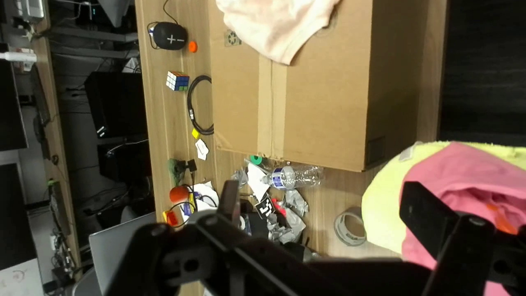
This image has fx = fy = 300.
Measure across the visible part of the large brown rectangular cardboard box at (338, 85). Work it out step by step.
True size ~ 42.4 cm
Edge pixels: (212, 85), (418, 85)
Apparent size = 418 - 212 = 206 px
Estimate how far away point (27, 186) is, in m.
2.714
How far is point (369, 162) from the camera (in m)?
0.467
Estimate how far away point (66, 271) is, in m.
2.687
